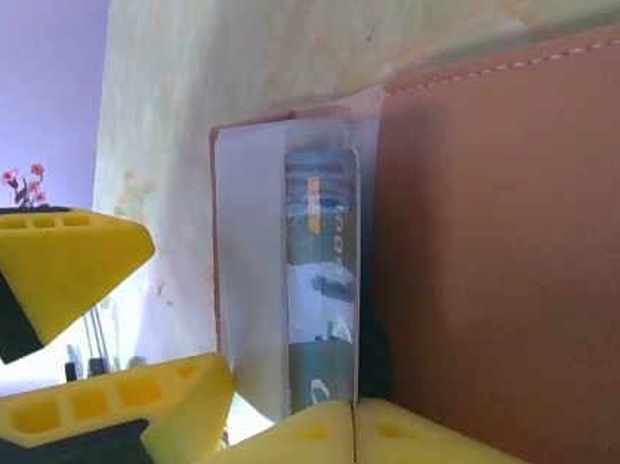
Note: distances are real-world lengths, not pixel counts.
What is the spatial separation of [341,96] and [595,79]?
70 millimetres

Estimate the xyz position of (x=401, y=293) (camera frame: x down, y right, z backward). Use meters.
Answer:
(0.013, 0.019, -0.120)

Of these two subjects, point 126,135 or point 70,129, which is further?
point 70,129

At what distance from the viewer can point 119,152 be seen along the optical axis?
1.422 ft

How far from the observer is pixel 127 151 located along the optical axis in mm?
400

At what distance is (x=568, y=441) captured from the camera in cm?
7.7

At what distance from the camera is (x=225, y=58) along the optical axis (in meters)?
0.214

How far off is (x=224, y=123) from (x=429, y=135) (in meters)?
0.123

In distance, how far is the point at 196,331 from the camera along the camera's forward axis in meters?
0.240

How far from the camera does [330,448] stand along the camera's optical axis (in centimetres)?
7.6

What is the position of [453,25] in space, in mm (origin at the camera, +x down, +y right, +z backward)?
(-37, 25, -99)

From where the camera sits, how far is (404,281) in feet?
0.388

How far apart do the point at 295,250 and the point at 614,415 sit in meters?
0.081

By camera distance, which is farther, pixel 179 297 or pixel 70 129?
pixel 70 129

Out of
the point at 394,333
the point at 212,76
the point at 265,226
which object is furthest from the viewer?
the point at 212,76

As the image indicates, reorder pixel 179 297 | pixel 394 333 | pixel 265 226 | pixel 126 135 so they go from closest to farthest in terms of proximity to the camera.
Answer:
pixel 394 333 < pixel 265 226 < pixel 179 297 < pixel 126 135

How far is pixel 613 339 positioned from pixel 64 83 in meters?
0.614

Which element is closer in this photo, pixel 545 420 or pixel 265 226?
pixel 545 420

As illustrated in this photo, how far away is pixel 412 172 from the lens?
112 mm

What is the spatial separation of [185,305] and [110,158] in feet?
0.848

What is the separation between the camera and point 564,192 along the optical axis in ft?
0.254

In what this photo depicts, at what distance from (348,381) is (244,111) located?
107 millimetres

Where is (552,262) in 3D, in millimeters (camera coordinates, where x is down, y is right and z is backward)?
(4, 34, -79)
